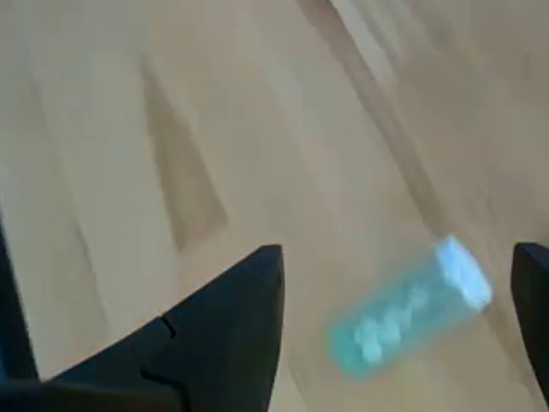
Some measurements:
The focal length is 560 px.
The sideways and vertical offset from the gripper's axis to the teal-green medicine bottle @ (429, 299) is 1.7 centimeters to the right and 6.0 centimeters down.
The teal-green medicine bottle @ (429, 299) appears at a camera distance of 20.3 centimeters.
